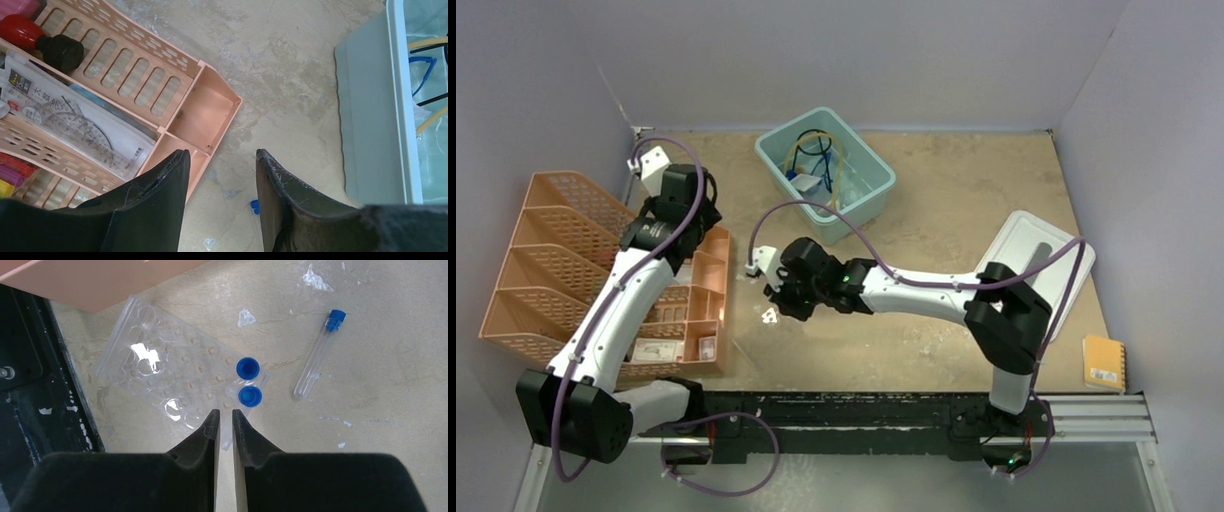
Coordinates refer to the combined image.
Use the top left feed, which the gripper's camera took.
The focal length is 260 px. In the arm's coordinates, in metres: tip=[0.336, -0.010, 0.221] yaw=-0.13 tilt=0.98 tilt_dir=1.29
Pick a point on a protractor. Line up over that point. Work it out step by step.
Protractor: at (68, 124)
Spot straight below the gripper: (194, 148)
Offset right in the picture ≈ -0.147 m
Offset up in the picture ≈ 0.027 m
Picture right, in the arm's axes = (cos(yaw), sin(yaw)) = (cos(-0.13), sin(-0.13)) = (0.992, -0.130)
Picture up, in the arm's axes = (-sin(yaw), cos(yaw)) = (0.130, 0.992)
Move = offset right × picture right + offset up × picture up = -0.147 × (0.992, -0.130) + 0.027 × (0.130, 0.992) = (-0.142, 0.046) m
Goal = tip + move = (0.336, -0.010) + (-0.142, 0.046) = (0.194, 0.036) m
Distance to move = √((-0.142)² + 0.046²) = 0.149 m
Lined up before the move (within 0.02 m)? 0.149 ≥ 0.02, so no
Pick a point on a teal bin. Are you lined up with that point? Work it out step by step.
Teal bin: at (396, 84)
Spot straight below the gripper: (194, 148)
Offset right in the picture ≈ 0.196 m
Offset up in the picture ≈ 0.068 m
Picture right, in the arm's axes = (cos(yaw), sin(yaw)) = (cos(-0.13), sin(-0.13)) = (0.992, -0.130)
Picture up, in the arm's axes = (-sin(yaw), cos(yaw)) = (0.130, 0.992)
Move = offset right × picture right + offset up × picture up = 0.196 × (0.992, -0.130) + 0.068 × (0.130, 0.992) = (0.203, 0.042) m
Goal = tip + move = (0.336, -0.010) + (0.203, 0.042) = (0.539, 0.032) m
Distance to move = √(0.203² + 0.042²) = 0.207 m
Lined up (within 0.02 m)? 0.207 ≥ 0.02, so no
